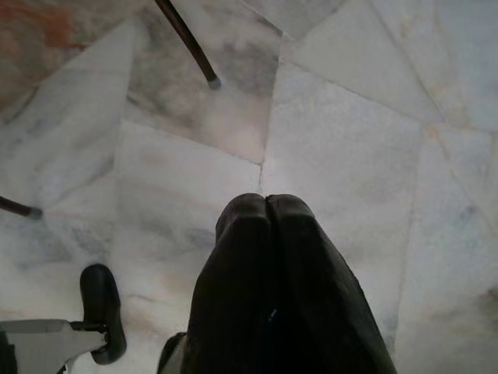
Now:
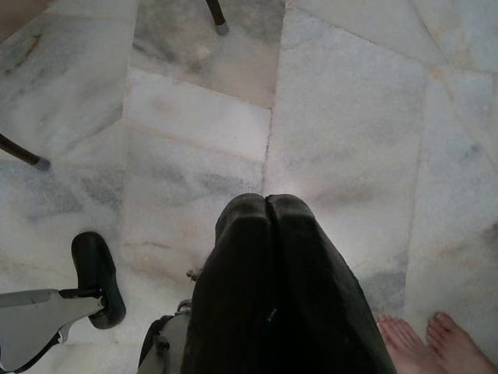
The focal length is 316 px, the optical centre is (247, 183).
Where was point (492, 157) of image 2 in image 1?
[489, 219]
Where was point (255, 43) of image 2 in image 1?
[247, 97]
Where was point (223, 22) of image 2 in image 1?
[215, 76]
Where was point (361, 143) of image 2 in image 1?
[351, 201]
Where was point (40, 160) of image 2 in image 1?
[31, 210]
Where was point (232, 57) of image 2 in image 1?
[223, 111]
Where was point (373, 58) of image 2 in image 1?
[366, 115]
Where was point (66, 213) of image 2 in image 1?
[55, 262]
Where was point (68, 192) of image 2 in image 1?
[58, 241]
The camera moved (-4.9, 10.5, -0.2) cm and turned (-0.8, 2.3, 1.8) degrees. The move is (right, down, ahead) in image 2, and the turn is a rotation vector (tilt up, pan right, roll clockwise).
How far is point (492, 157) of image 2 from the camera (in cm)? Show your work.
Same point in image 1: (489, 219)
Lens distortion: small
Corrected for the turn = (489, 219) rotated by (0.8, -2.3, -1.8) degrees = (470, 206)
Disparity in y = 206 − 157 = 49 px
Pixels from centre = 206 − 183 = 23 px
Depth = (focal length × move down − pixels from centre × move ahead) / disparity = (316 × 10.5 − 23 × (-0.2)) / 49 = (3318 − (-4.6)) / 49 = 3322.6 / 49 = 67.8 cm
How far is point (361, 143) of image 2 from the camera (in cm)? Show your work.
Same point in image 1: (351, 201)
Lens distortion: small
Corrected for the turn = (351, 201) rotated by (0.8, -2.3, -1.8) degrees = (337, 193)
Disparity in y = 193 − 143 = 50 px
Pixels from centre = 193 − 183 = 10 px
Depth = (focal length × move down − pixels from centre × move ahead) / disparity = (316 × 10.5 − 10 × (-0.2)) / 50 = (3318 − (-2)) / 50 = 3320 / 50 = 66.4 cm
